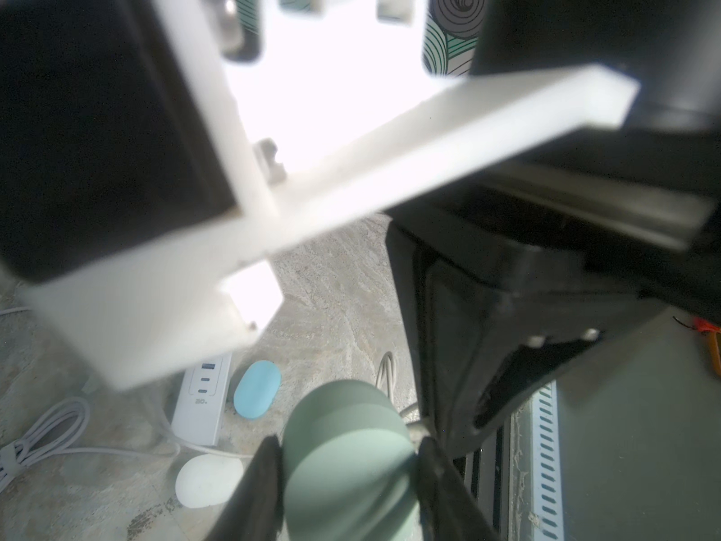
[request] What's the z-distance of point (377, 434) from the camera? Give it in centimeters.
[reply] 8.0 centimeters
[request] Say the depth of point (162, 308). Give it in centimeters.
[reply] 4.0 centimeters
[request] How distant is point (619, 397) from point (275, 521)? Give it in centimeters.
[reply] 57.9 centimeters
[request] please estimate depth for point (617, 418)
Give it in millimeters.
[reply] 452 millimeters
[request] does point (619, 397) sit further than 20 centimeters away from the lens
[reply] yes
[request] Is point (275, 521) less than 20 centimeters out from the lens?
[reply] yes
